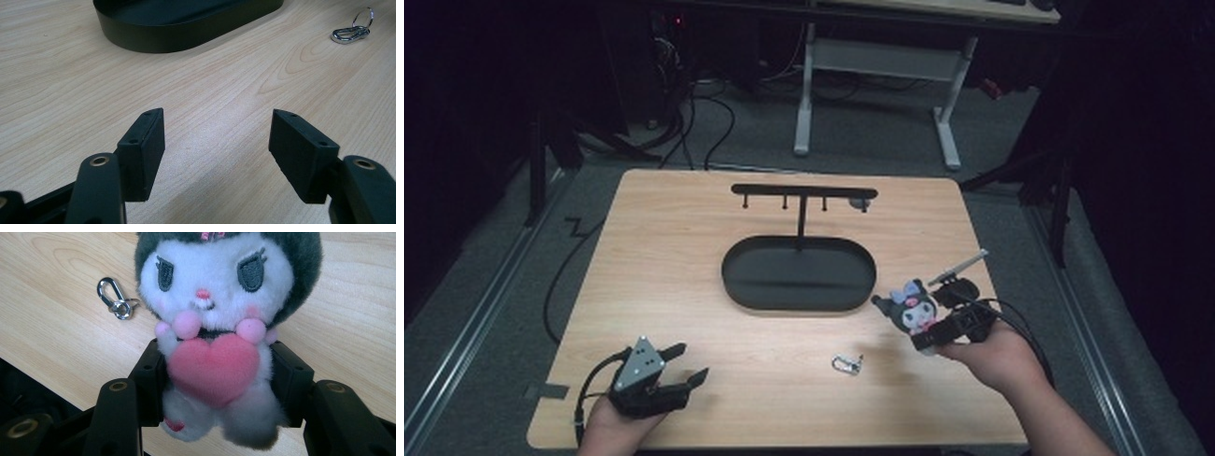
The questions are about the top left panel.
### What's the depth of point 381,59 in this frame in millimetres?
221mm

### What distance separates point 275,43 from the camera in millimetres?
237mm

### Could you estimate how far the clasp seen at 350,31 is from the camera in millimetres?
247mm

### Is point 244,67 more in the foreground than point 313,114? Write 1 for yes and 0 for no.
0

### Range to point 368,94 in millimetres?
184mm

### From the viewpoint of this shot, is point 38,60 under 100mm away? Write 1 for yes and 0 for no.
0

